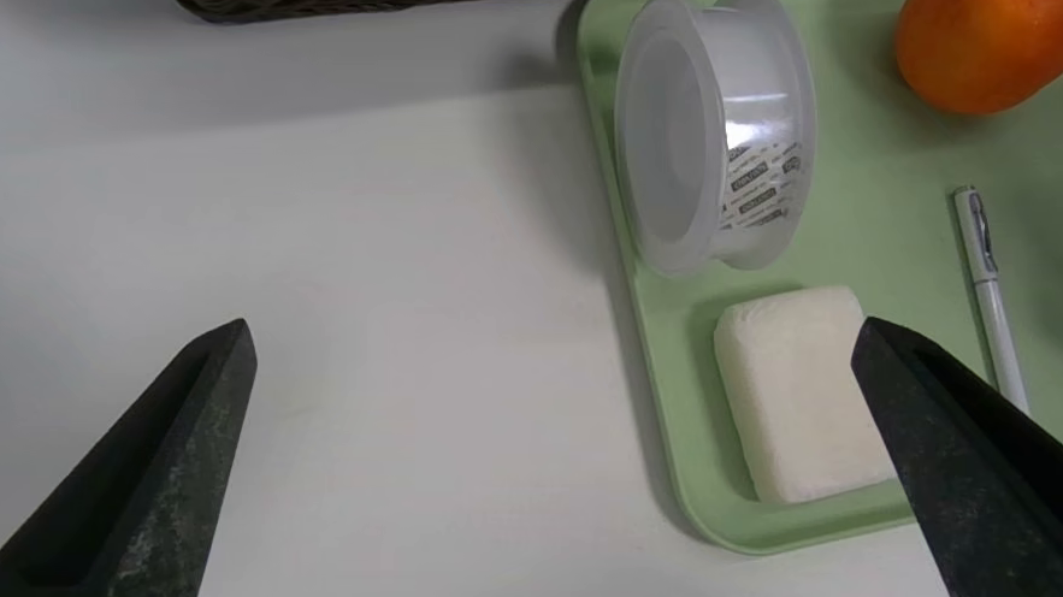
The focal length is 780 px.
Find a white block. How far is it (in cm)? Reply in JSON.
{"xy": [815, 455], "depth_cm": 31.1}
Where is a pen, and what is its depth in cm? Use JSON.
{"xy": [966, 199], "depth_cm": 36.2}
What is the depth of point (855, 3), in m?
0.385
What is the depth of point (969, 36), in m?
0.322
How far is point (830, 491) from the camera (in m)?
0.311
